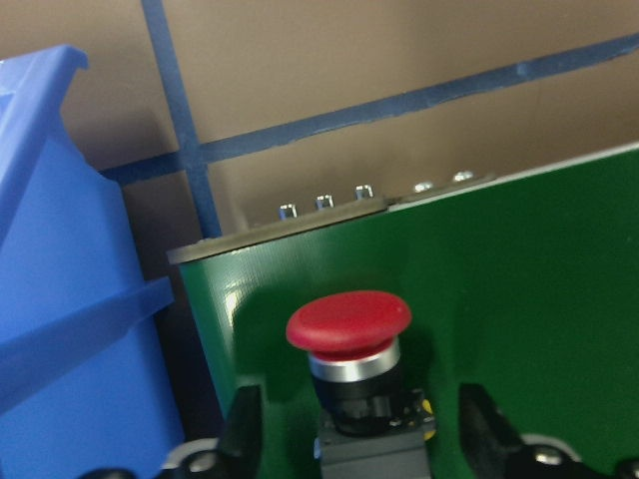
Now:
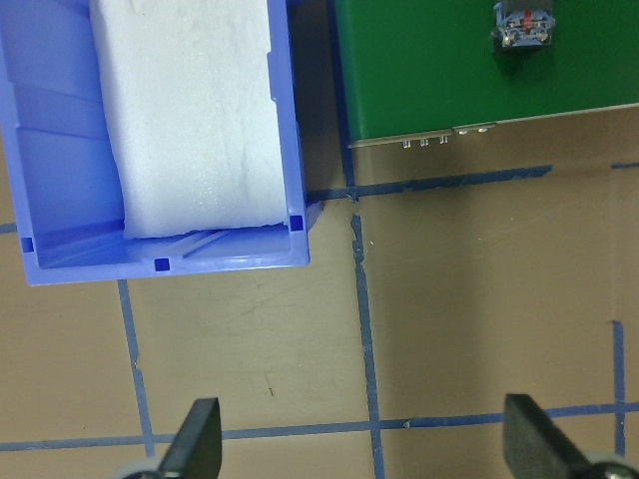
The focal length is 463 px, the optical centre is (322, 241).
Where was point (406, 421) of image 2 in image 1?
out of view
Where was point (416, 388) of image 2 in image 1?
out of view
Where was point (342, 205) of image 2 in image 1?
out of view
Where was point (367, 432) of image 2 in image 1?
out of view
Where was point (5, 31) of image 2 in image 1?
out of view
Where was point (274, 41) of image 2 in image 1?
out of view
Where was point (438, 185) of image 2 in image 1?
out of view
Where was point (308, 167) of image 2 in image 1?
out of view
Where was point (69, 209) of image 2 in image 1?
out of view
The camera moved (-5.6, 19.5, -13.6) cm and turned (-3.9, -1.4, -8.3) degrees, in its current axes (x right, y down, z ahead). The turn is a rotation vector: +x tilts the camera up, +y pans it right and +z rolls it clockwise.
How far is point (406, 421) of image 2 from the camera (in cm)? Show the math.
In image 1: out of view, so can't triangulate
Depth by eye ≈ 46.9 cm
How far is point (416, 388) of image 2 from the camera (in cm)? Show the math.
In image 1: out of view, so can't triangulate
Depth by eye ≈ 46.5 cm
